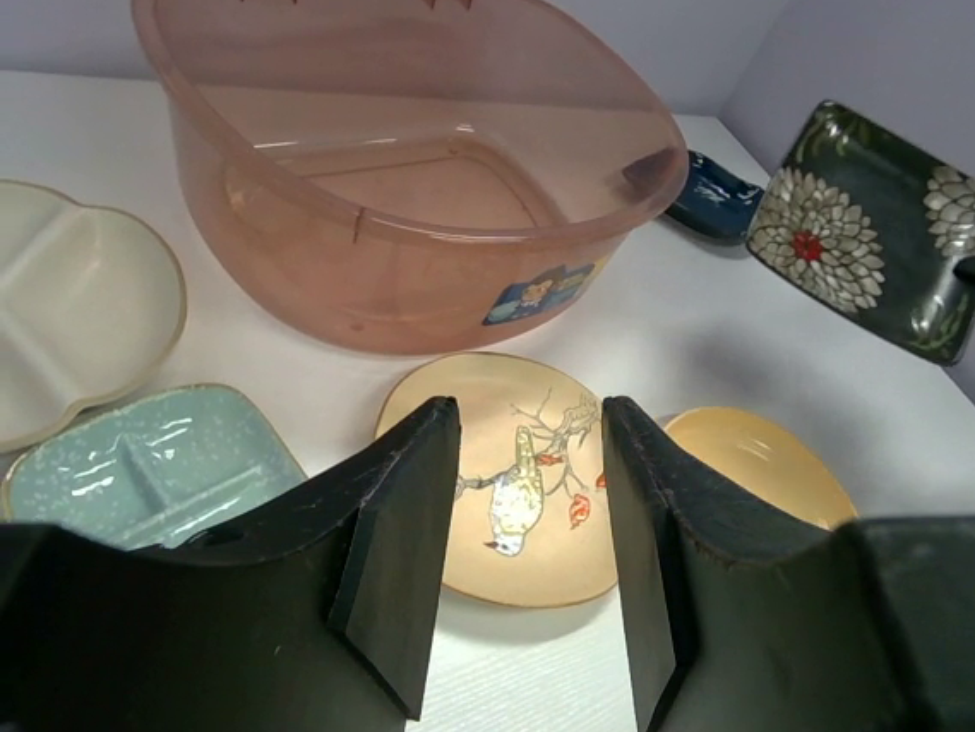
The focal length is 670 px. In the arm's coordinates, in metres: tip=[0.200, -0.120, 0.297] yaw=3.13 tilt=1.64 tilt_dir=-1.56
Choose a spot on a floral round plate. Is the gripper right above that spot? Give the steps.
Floral round plate: at (532, 542)
Where the gripper would land: (342, 725)
Gap right in the image ~ 0.102 m
Gap up in the image ~ 0.117 m
Image right, in the arm's axes = (cos(yaw), sin(yaw)) = (cos(3.13), sin(3.13)) = (-1.000, 0.012)
Image up, in the arm's axes = (-sin(yaw), cos(yaw)) = (-0.012, -1.000)
Move = gap right * image right + gap up * image up = 0.102 * (-1.000, 0.012) + 0.117 * (-0.012, -1.000) = (-0.103, -0.116) m
Goal = tip + move = (0.200, -0.120) + (-0.103, -0.116) = (0.097, -0.236) m
Length of the move = sqrt((-0.103)**2 + (-0.116)**2) = 0.155 m
Lined up (within 0.02 m)? 0.155 >= 0.02, so no
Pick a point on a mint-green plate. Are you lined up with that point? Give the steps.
Mint-green plate: at (168, 465)
Where the gripper would land: (342, 725)
Gap right in the image ~ -0.126 m
Gap up in the image ~ 0.120 m
Image right, in the arm's axes = (cos(yaw), sin(yaw)) = (cos(3.13), sin(3.13)) = (-1.000, 0.012)
Image up, in the arm's axes = (-sin(yaw), cos(yaw)) = (-0.012, -1.000)
Move = gap right * image right + gap up * image up = -0.126 * (-1.000, 0.012) + 0.120 * (-0.012, -1.000) = (0.125, -0.122) m
Goal = tip + move = (0.200, -0.120) + (0.125, -0.122) = (0.325, -0.242) m
Length of the move = sqrt(0.125**2 + (-0.122)**2) = 0.175 m
Lined up (within 0.02 m)? 0.175 >= 0.02, so no
